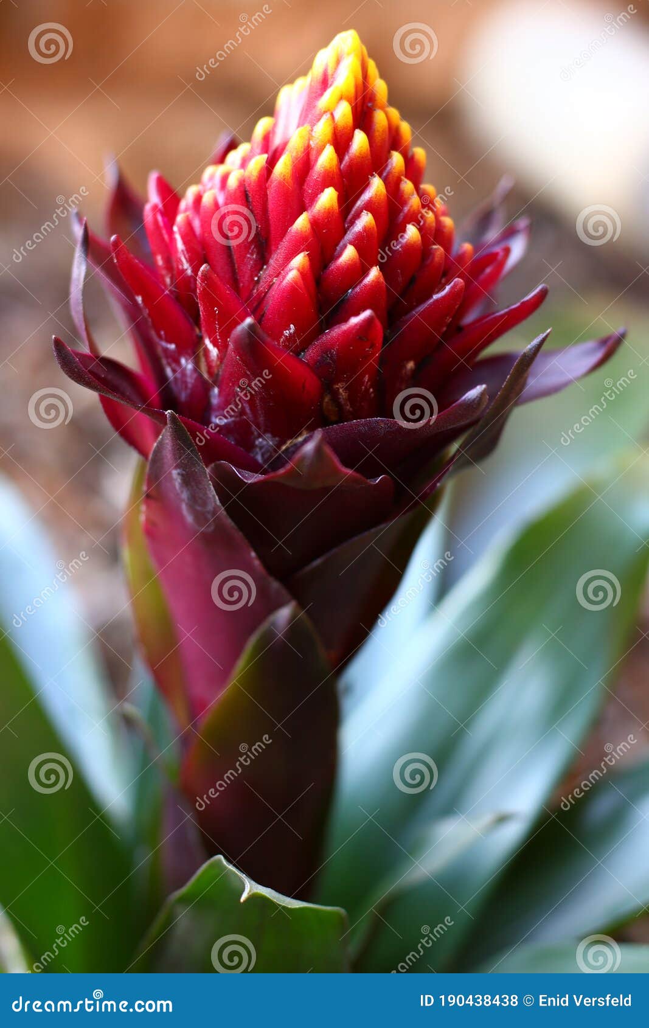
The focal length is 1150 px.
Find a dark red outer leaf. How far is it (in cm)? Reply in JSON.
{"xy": [202, 567], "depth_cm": 22.2}
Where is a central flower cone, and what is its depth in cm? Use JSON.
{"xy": [295, 421], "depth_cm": 20.4}
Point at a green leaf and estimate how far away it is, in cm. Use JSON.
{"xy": [242, 928], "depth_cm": 22.5}
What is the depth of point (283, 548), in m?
0.22
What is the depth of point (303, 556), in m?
0.22
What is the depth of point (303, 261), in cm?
19.0
